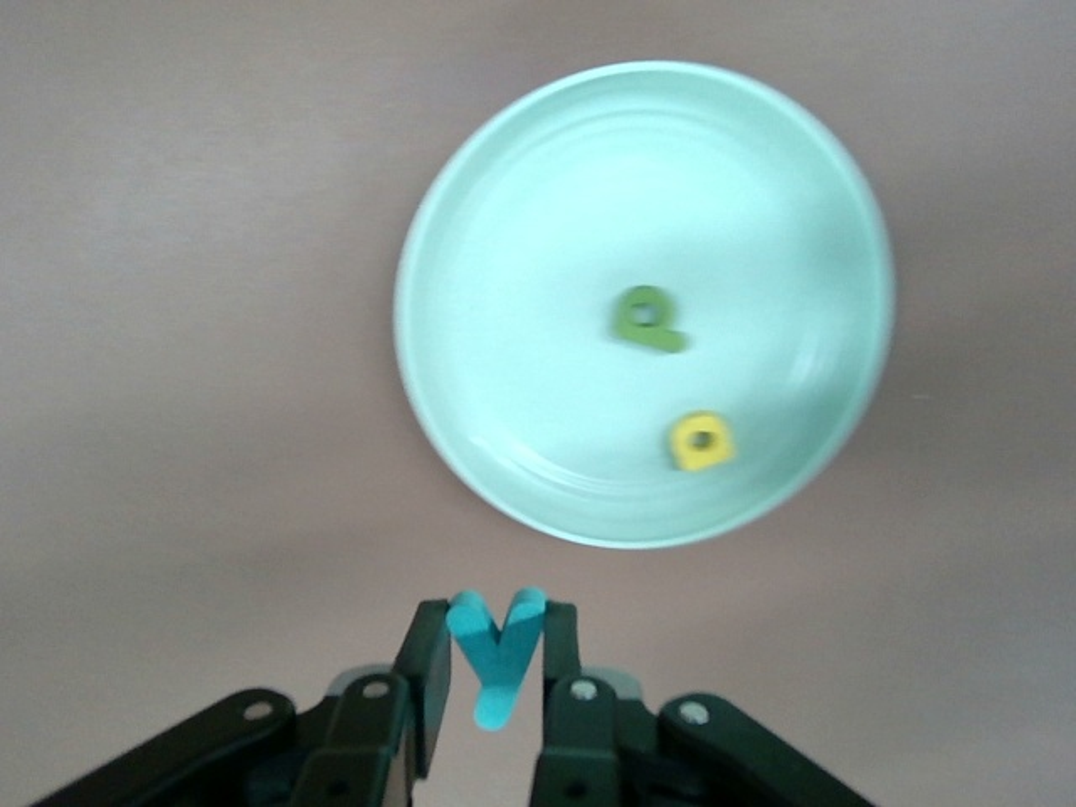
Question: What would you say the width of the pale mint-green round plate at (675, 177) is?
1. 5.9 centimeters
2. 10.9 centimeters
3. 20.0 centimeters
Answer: 3. 20.0 centimeters

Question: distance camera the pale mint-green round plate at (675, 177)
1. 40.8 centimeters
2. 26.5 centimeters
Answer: 2. 26.5 centimeters

